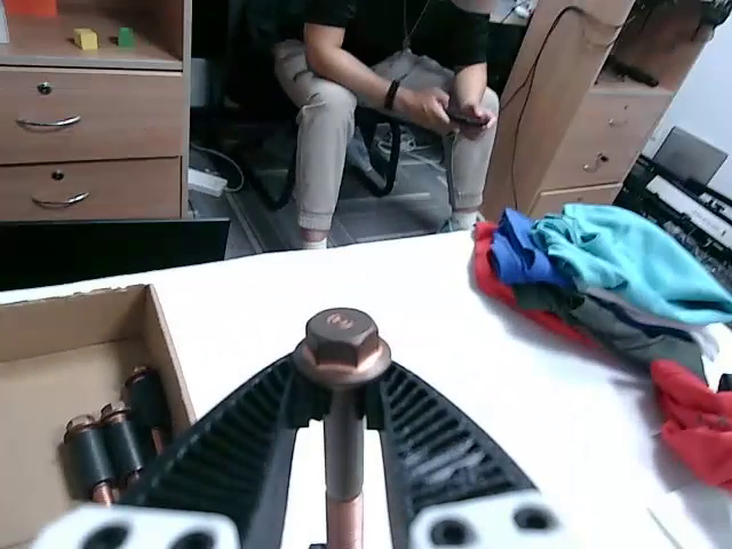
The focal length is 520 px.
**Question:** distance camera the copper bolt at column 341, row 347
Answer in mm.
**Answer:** 117

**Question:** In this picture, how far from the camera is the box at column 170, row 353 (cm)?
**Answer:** 31.8

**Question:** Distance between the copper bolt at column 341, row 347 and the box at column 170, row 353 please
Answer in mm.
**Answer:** 234

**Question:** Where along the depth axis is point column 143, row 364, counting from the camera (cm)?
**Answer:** 37.0

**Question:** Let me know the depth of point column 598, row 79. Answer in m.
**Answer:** 1.687

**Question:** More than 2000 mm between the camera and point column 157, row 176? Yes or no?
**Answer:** No

